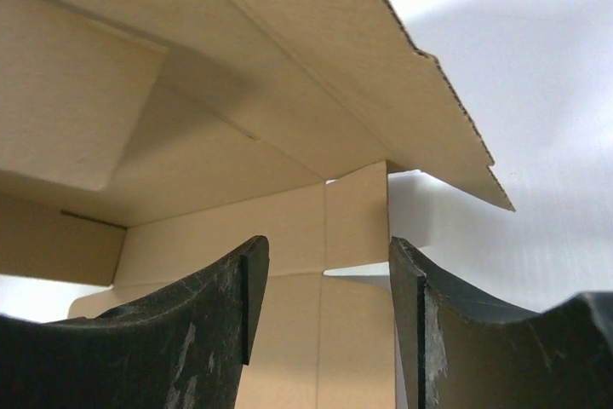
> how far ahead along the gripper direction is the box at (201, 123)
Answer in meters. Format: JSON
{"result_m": 0.054}
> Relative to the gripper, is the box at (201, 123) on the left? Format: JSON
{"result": true}
